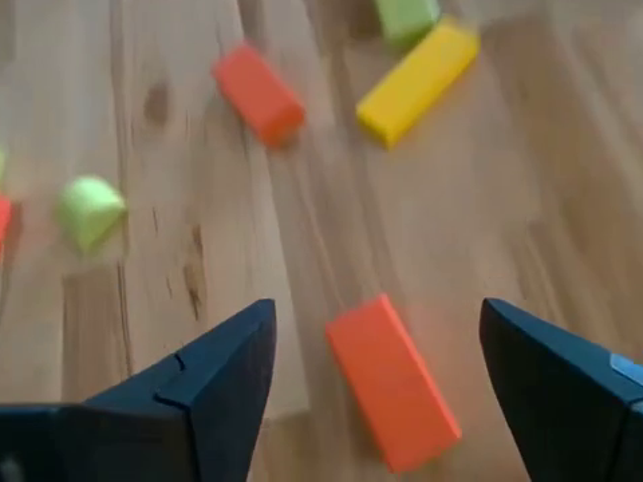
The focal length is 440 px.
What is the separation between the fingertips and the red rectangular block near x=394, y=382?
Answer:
6.7 centimetres.
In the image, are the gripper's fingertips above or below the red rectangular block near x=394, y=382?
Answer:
Above.
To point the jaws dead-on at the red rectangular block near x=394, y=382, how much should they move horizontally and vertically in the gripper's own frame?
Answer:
Right: 1.0 centimetres; down: 5.2 centimetres.
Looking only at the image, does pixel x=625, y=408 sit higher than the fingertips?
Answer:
No.
